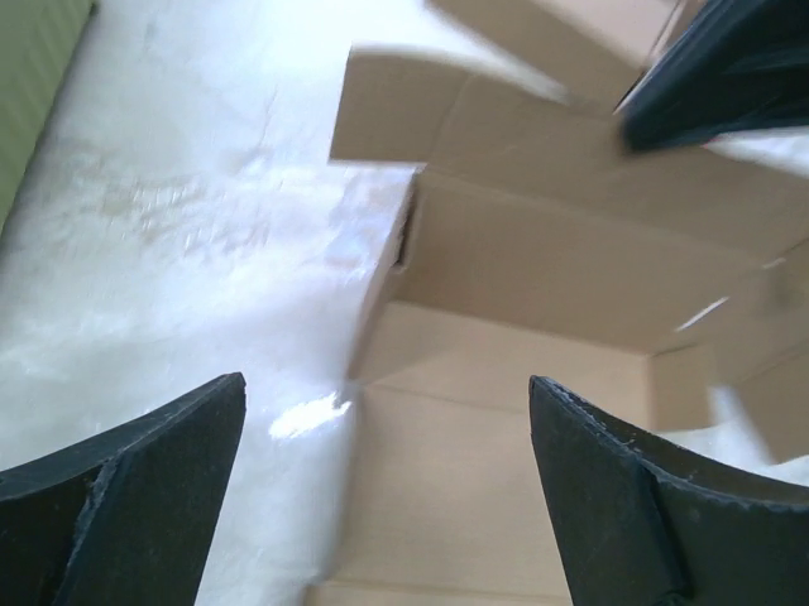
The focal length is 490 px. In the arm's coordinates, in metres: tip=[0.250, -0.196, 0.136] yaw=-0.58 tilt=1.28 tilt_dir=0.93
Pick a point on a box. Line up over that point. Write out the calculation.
Box: pixel (41, 30)
Where the gripper would land: (348, 449)
Error right in the picture ≈ -0.171 m
Error up in the picture ≈ 0.190 m
Picture right, in the arm's axes = (cos(yaw), sin(yaw)) = (cos(-0.58), sin(-0.58)) = (0.836, -0.548)
Picture up, in the arm's axes = (-sin(yaw), cos(yaw)) = (0.548, 0.836)
Move = error right × picture right + error up × picture up = -0.171 × (0.836, -0.548) + 0.190 × (0.548, 0.836) = (-0.039, 0.253) m
New position = tip + move = (0.250, -0.196) + (-0.039, 0.253) = (0.211, 0.057) m
Distance to move = √((-0.039)² + 0.253²) = 0.256 m
Lined up before moving (within 0.02 m)? 0.256 ≥ 0.02, so no
